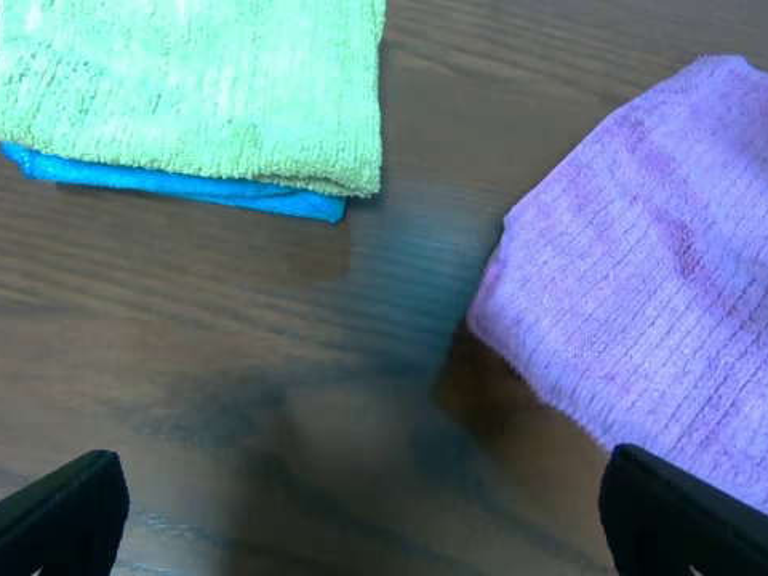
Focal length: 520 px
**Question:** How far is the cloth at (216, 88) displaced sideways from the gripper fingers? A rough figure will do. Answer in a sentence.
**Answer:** The off-center distance of the cloth at (216, 88) from the gripper centerline is 58 mm left.

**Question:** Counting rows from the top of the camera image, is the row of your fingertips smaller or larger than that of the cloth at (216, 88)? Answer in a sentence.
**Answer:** The row number is larger for the fingertips.

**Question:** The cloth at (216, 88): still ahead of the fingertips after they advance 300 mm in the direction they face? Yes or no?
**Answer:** no

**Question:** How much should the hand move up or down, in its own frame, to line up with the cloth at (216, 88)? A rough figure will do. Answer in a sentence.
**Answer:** In the gripper's frame, the cloth at (216, 88) sits relative to its pointing line, up or down, at 52 mm up.

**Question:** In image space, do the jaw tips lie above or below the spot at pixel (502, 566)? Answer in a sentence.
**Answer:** In the shot, the jaw tips are above the spot at pixel (502, 566).

